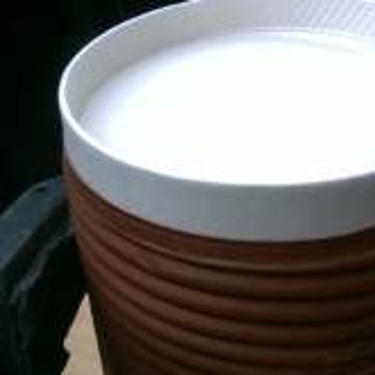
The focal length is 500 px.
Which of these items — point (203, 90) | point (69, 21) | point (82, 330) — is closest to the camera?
point (203, 90)

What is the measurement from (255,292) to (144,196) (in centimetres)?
1.8

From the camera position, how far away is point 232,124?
7.5 centimetres

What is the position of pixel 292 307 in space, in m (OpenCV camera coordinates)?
(0.013, 0.015, 0.061)

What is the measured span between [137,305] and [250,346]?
0.02 meters

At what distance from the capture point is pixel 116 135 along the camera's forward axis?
0.07 metres

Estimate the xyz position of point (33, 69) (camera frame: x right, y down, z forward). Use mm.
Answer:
(-484, -374, 1580)

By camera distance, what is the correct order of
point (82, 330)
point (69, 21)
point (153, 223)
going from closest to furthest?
point (153, 223) → point (82, 330) → point (69, 21)

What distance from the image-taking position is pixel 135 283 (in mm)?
67

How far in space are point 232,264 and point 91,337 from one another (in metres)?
0.45

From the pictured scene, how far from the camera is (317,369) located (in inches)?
2.53

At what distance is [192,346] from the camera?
0.07 metres

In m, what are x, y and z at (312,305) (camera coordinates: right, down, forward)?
(0.015, 0.014, 0.060)

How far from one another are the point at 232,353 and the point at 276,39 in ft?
0.19

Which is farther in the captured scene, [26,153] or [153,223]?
[26,153]

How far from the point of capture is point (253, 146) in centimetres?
7.1

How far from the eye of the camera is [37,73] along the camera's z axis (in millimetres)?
1596

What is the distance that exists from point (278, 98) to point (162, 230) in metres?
0.03

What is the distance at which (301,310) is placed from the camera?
0.199ft

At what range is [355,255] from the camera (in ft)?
0.19

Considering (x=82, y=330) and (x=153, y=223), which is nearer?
(x=153, y=223)

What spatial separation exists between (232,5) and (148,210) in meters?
0.05

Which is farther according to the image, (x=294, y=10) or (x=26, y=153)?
(x=26, y=153)
